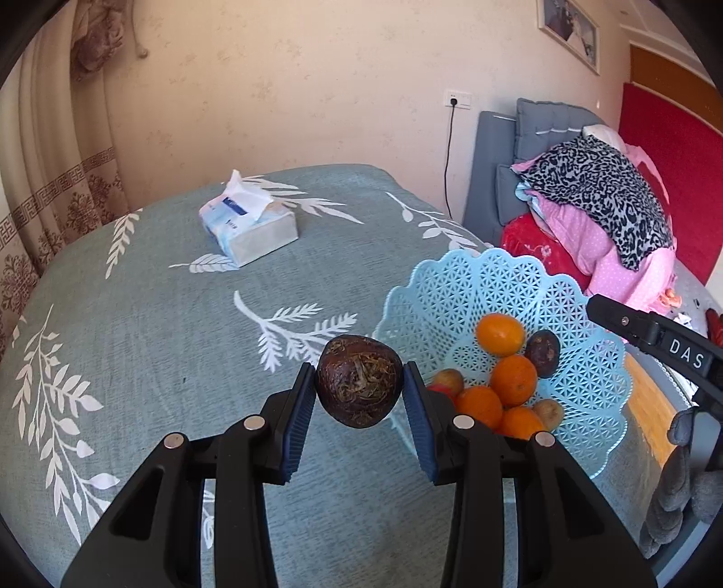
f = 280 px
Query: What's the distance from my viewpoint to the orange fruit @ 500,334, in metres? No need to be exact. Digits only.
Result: 0.21
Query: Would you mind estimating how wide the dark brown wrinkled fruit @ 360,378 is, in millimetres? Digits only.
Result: 36
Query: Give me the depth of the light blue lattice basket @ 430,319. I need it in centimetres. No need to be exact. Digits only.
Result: 23
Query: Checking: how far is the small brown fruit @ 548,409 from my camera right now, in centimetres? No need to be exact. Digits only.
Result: 16
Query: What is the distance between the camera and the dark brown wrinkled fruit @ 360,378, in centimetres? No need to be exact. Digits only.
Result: 11
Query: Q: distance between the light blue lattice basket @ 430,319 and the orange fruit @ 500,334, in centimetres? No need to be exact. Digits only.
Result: 6
